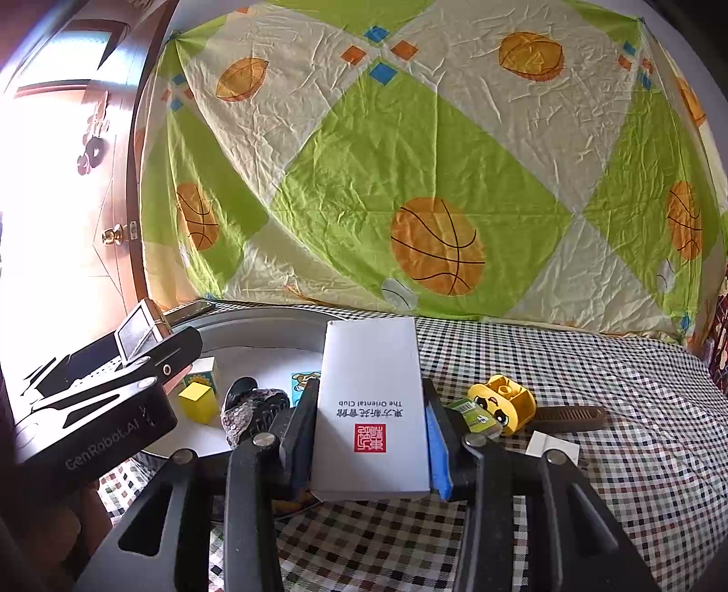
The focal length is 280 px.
Prompt: I'd like the distance from the camera to pixel column 543, row 254.
Options: 263 millimetres | 384 millimetres
Response: 384 millimetres

Prompt: Estimate, in the real 3D scene, the distance from pixel column 222, row 373 to pixel column 346, row 334.
Options: 264 millimetres | 551 millimetres | 796 millimetres | 381 millimetres
Response: 264 millimetres

Prompt: Quick one: depth of pixel column 350, row 273?
Options: 257 millimetres | 505 millimetres
Response: 505 millimetres

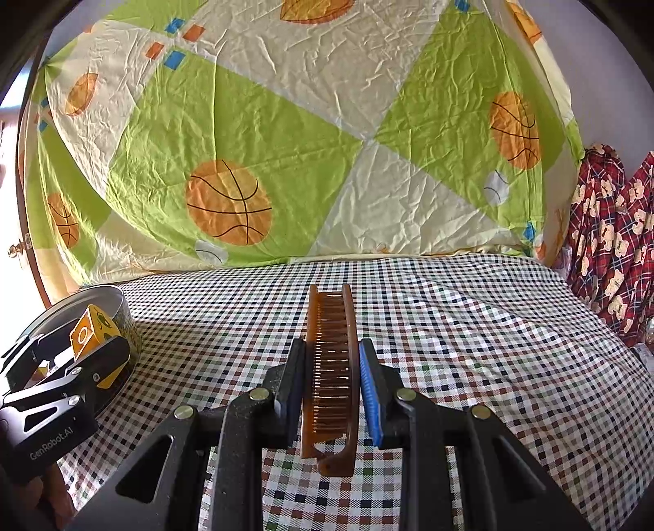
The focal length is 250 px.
Prompt: I'd like the distance from the camera to pixel column 189, row 136.
Options: 819 millimetres | 324 millimetres | 515 millimetres | 1301 millimetres
Response: 324 millimetres

Prompt: Estimate, in the real 3D scene, the distance from pixel column 171, row 209 to pixel column 287, row 164.
Options: 335 millimetres | 229 millimetres
Response: 229 millimetres

Prompt: Quick one: depth of pixel column 287, row 164?
Options: 201 millimetres | 363 millimetres
Response: 363 millimetres

